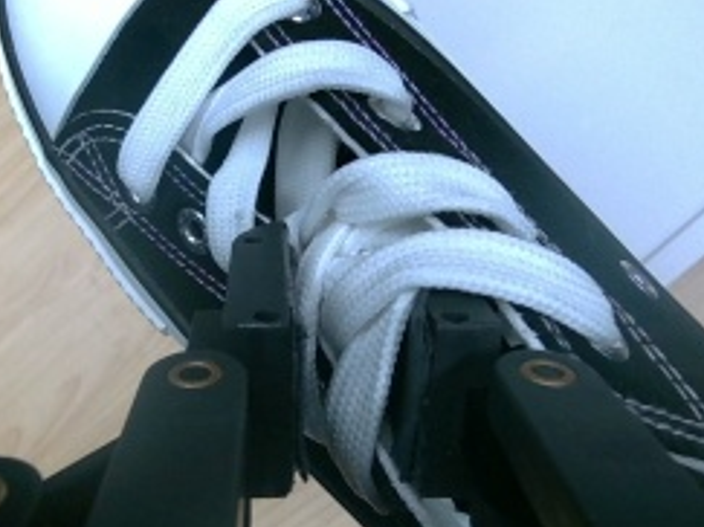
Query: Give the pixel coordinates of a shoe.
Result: column 314, row 235
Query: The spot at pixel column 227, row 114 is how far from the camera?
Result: 12.9 cm
